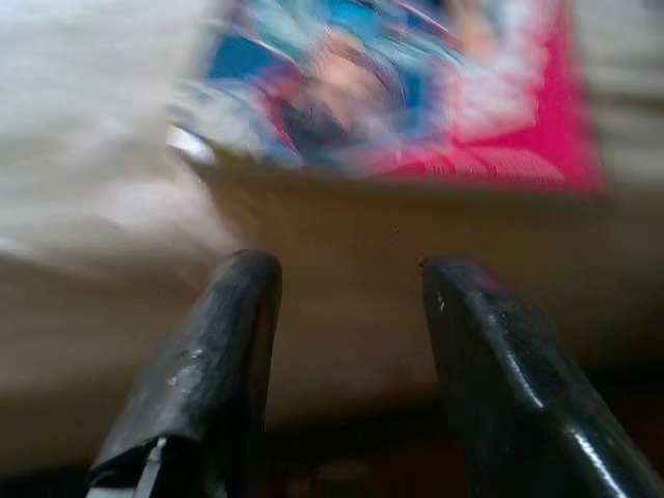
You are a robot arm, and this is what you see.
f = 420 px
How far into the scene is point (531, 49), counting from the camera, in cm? Around 14.4 cm.
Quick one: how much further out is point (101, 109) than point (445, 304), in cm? Roughly 7.3 cm farther from the camera.
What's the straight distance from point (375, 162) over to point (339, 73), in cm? roughly 3.7 cm
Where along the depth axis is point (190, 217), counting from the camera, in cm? It's 13.9 cm away.
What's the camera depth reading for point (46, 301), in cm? 14.0 cm, roughly.
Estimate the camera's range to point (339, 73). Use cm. It's roughly 14.5 cm from the lens.
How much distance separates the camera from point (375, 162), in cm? I'd estimate 13.3 cm.
